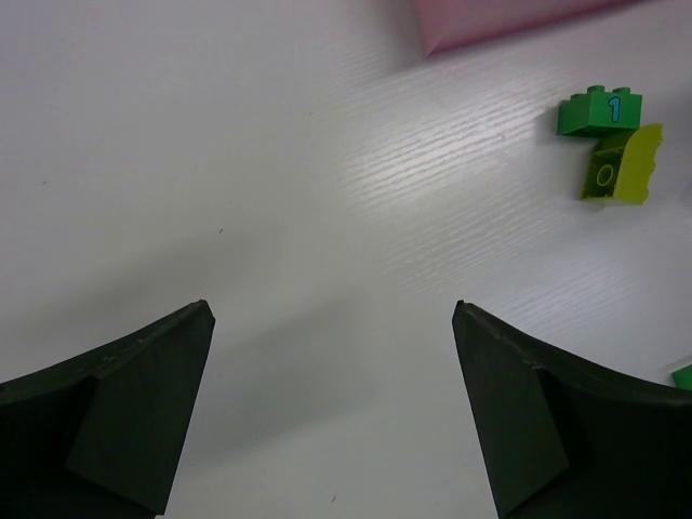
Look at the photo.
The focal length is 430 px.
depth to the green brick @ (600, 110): 23.7 cm
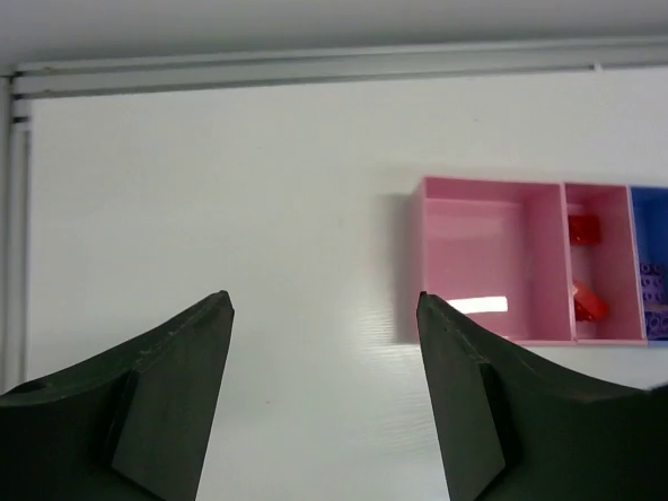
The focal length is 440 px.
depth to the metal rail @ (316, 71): 54.0 cm
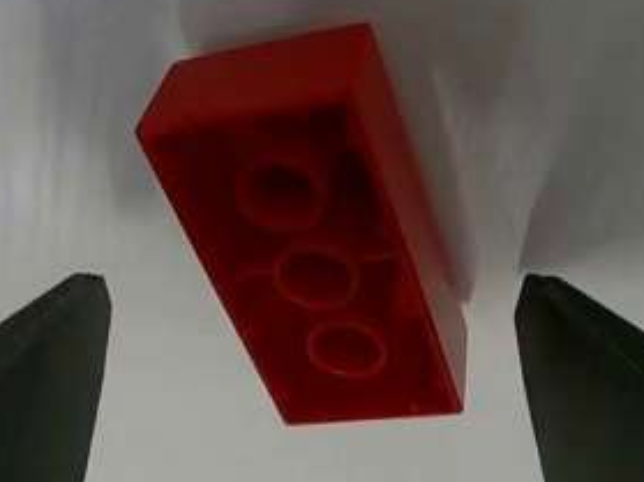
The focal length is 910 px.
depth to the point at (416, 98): 13.7 cm
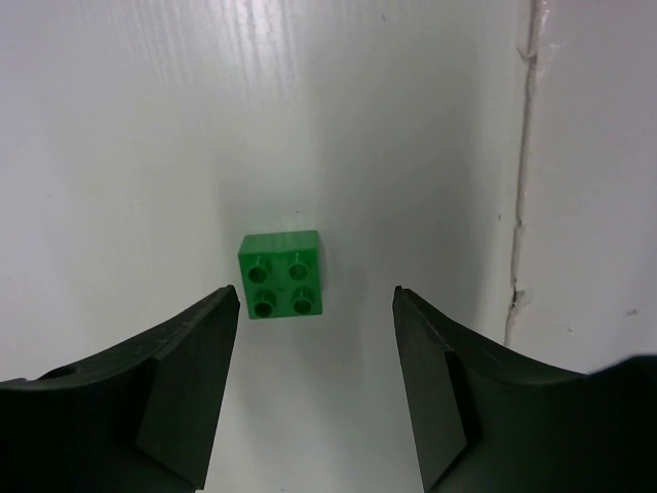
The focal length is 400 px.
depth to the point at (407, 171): 16.4 cm
